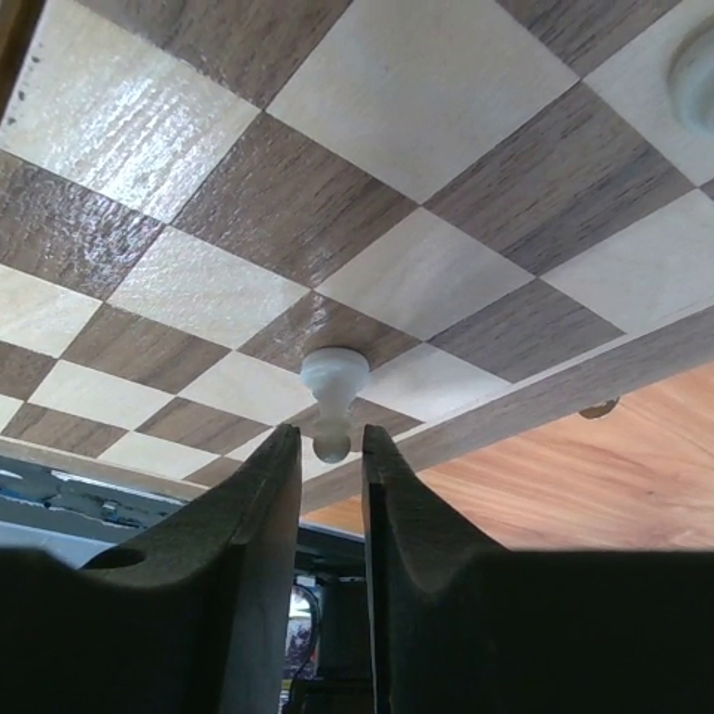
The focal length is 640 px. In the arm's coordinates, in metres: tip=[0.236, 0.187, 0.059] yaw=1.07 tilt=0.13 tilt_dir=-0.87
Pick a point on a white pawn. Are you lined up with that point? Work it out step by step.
White pawn: at (333, 368)
Where the gripper would land: (331, 437)
Error right in the image ≈ 0.001 m
Error up in the image ≈ 0.013 m
Image right, in the arm's axes = (cos(yaw), sin(yaw)) = (cos(1.07), sin(1.07)) = (0.480, 0.877)
Image up, in the arm's axes = (-sin(yaw), cos(yaw)) = (-0.877, 0.480)
Move = error right × image right + error up × image up = 0.001 × (0.480, 0.877) + 0.013 × (-0.877, 0.480) = (-0.011, 0.007) m
New position = tip + move = (0.236, 0.187) + (-0.011, 0.007) = (0.225, 0.194) m
Length of the move = √((-0.011)² + 0.007²) = 0.013 m
Lined up (within 0.02 m)? 0.013 < 0.02, so yes
